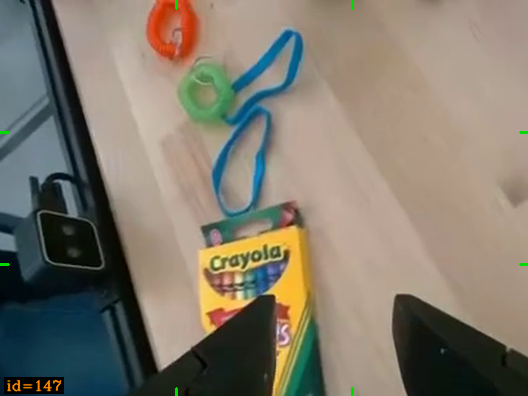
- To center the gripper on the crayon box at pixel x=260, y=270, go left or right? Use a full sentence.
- To grasp the crayon box at pixel x=260, y=270, the jaws have to slide left.
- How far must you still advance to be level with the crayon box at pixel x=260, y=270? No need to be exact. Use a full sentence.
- Ignoring sideways offset, the crayon box at pixel x=260, y=270 is ahead of the fingertips along the approach axis by 14 cm.
